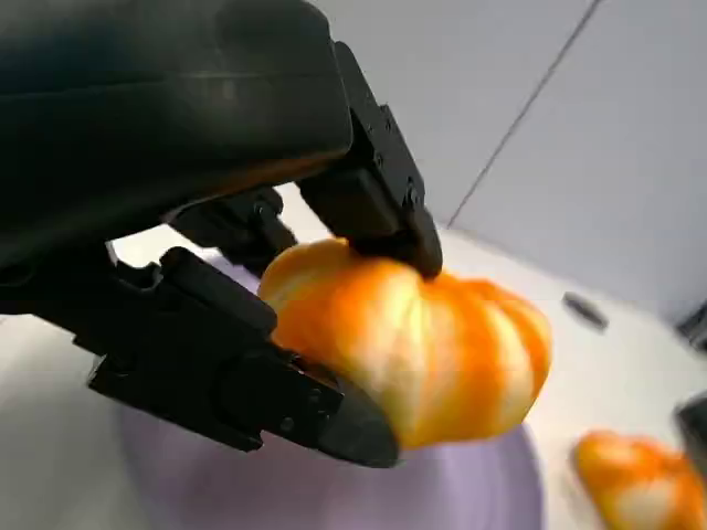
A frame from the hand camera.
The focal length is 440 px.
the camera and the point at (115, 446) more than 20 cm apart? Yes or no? No
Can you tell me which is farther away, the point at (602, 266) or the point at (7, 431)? point at (602, 266)
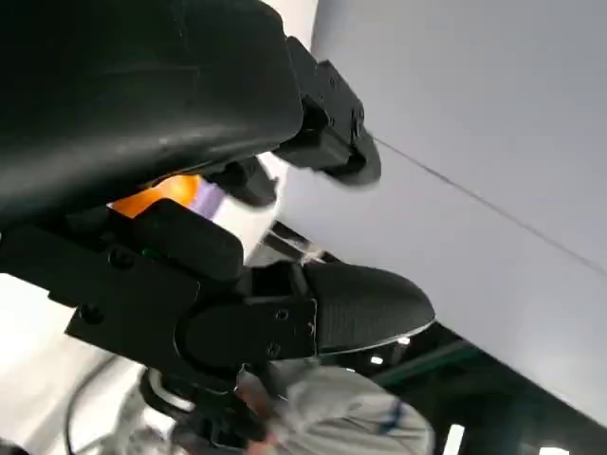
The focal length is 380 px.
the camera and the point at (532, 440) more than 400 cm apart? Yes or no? No
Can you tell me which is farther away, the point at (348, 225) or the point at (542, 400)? point at (542, 400)
